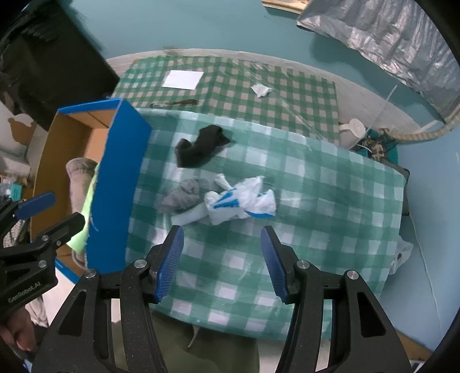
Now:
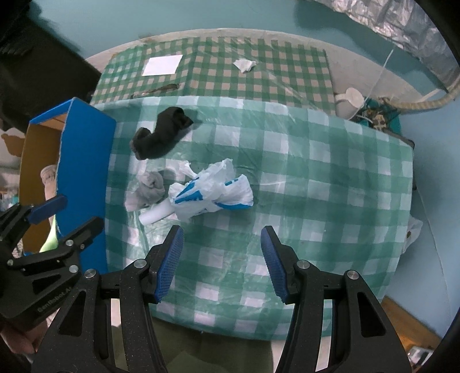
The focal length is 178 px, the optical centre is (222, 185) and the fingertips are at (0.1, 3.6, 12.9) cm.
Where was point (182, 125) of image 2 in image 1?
[221, 143]
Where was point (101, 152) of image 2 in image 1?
[136, 154]
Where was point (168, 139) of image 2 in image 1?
[207, 152]
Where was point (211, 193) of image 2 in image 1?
[246, 202]
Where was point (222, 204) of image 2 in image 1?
[250, 212]
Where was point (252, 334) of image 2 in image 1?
[261, 333]
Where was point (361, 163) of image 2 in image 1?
[360, 187]
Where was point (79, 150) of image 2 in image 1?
[119, 149]
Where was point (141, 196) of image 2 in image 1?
[178, 199]
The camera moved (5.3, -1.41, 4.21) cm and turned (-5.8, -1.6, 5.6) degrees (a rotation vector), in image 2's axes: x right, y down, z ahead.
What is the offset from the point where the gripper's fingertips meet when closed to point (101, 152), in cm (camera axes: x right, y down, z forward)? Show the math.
Match in image 1: (136, 154)
Lens distortion: too large to triangulate
Depth by eye: about 24.6 cm
Right of the camera: about -20.4 cm
Down from the camera: about -5.7 cm
Offset = (right, down, depth) - fingertips = (-20.4, -5.7, 24.6) - (0.1, 3.6, 12.9) = (-20.5, -9.3, 11.7) cm
Is that point where the fingertips would close? no
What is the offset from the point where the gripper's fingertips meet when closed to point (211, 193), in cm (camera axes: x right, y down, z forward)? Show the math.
Match in image 1: (246, 202)
Lens distortion: small
With the camera's turn undone = (246, 202) rotated by (5.8, 1.6, -5.6) degrees = (252, 181)
Shift in x = 252 - 211 = 41 px
Pixels from centre = 252 - 222 = 30 px
Depth = (focal length * move right - pixels from centre * move ahead) / shift = (178 * 5.3 - 30 * 4.21) / 41 = (943.4 - 126.3) / 41 = 817.1 / 41 = 19.9 cm
Right of the camera = (x - centre x) * depth / focal length = (211 - 222) * 19.9 / 178 = -1.2 cm
Down from the camera = (y - centre y) * depth / focal length = (193 - 185) * 19.9 / 178 = 0.9 cm
Offset = (right, down, depth) - fingertips = (-1.2, 0.9, 19.9) - (0.1, 3.6, 12.9) = (-1.3, -2.7, 7.0) cm
Is that point where the fingertips would close? no
